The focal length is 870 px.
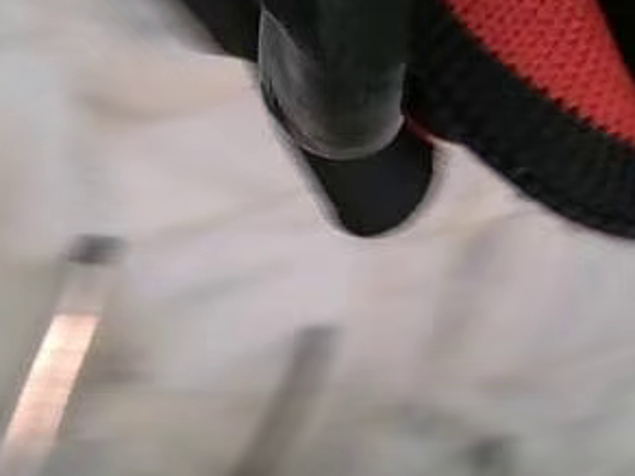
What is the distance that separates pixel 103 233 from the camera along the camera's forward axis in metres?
0.990

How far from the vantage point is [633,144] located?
5.9 cm

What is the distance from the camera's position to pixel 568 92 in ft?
0.193

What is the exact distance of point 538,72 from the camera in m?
0.059

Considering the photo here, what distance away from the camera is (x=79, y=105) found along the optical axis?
35.01 inches

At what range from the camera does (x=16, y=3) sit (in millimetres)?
827

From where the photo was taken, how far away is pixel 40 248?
3.253 ft

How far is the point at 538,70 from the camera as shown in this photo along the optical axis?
5.9 centimetres

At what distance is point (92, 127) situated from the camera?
906 millimetres
